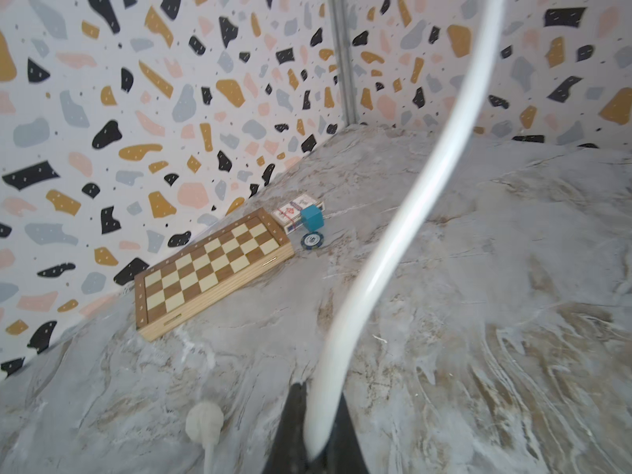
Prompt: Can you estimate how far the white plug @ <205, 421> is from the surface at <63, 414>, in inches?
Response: 7.7 inches

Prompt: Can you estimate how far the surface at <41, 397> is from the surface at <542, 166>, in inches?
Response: 32.0 inches

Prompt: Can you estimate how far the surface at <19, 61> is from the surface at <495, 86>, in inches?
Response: 30.0 inches

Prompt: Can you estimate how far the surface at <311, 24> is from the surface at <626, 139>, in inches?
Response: 25.0 inches

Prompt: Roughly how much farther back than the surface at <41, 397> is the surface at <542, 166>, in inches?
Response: 4.7 inches

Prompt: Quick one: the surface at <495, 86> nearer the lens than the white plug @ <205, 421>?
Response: No

